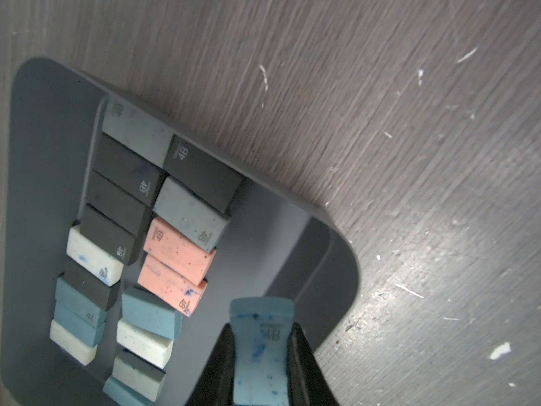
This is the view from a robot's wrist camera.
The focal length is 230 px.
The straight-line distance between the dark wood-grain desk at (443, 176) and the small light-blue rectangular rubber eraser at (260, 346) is 11.3 cm.
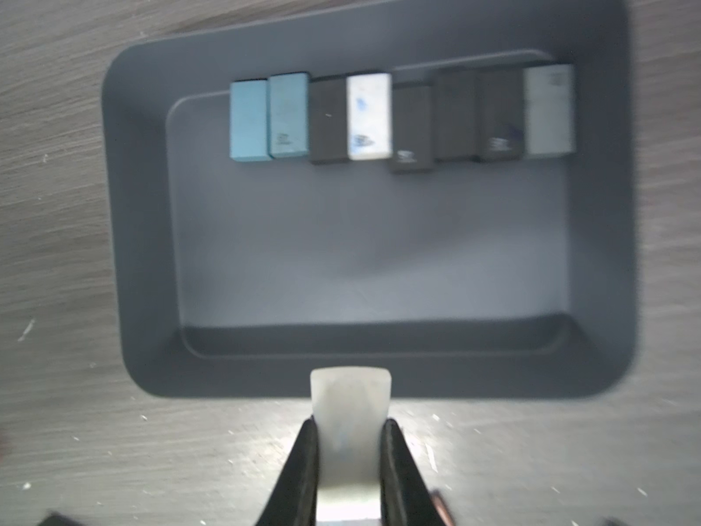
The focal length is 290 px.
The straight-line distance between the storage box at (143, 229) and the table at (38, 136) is 13.3 cm.
